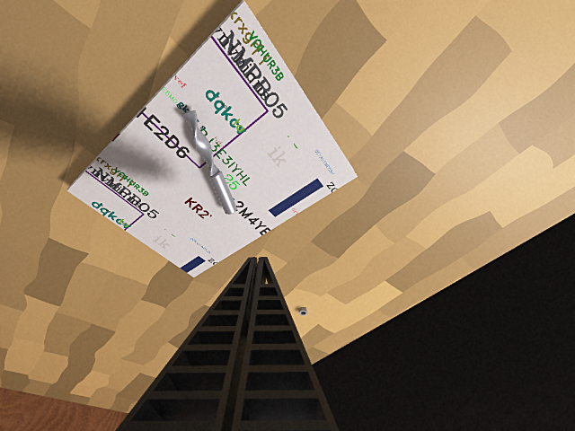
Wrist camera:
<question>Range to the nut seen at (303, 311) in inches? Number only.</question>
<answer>11.4</answer>
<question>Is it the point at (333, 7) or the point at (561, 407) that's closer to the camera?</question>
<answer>point at (333, 7)</answer>
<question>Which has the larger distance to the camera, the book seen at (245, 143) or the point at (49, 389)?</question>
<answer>point at (49, 389)</answer>
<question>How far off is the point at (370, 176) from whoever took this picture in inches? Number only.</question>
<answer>7.7</answer>
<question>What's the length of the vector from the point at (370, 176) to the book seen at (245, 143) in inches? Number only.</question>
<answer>4.0</answer>
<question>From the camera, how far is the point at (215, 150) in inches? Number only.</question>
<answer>6.6</answer>
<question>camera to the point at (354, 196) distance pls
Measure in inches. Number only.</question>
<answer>8.1</answer>
